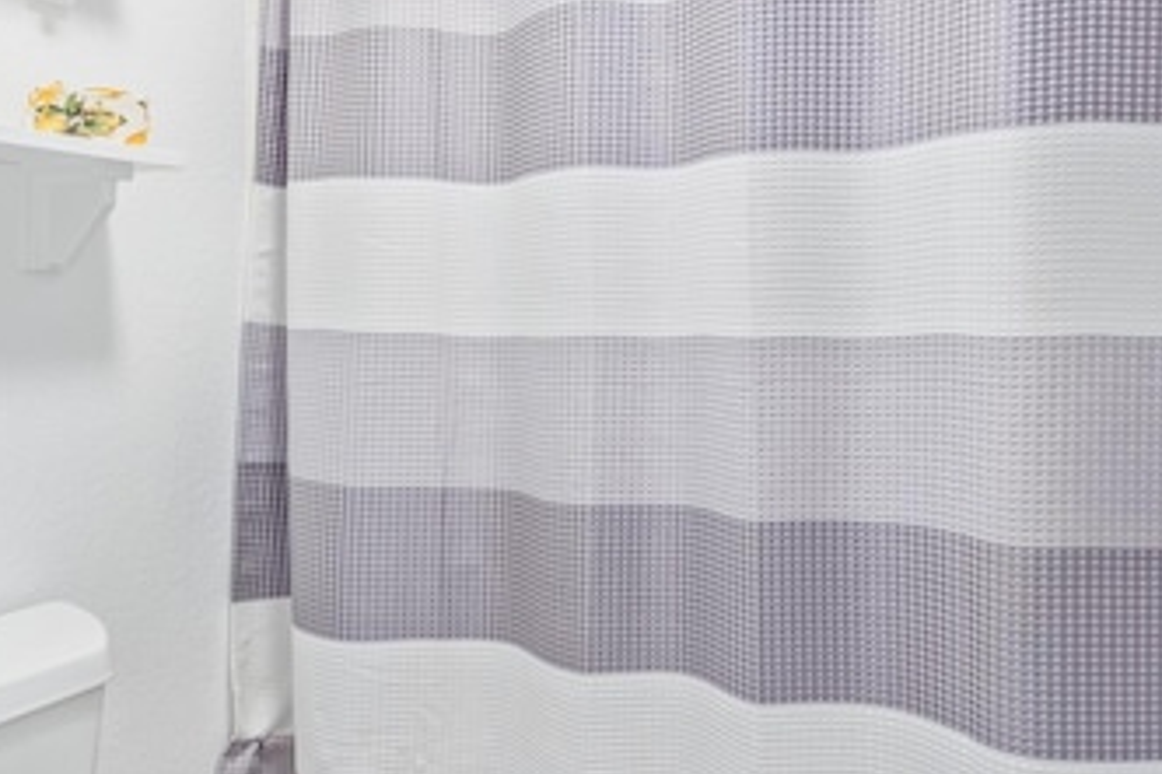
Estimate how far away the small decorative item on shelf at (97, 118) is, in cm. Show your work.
Opposite edges: (28, 103), (151, 121)
True size: about 14.1 cm
Size in the image = sqrt((151 - 28)^2 + (121 - 103)^2) = 124 px
Focal length: about 1090 px
Depth = focal length * true size / size in the image = 1090 * 14.1 / 124 = 123.9 cm
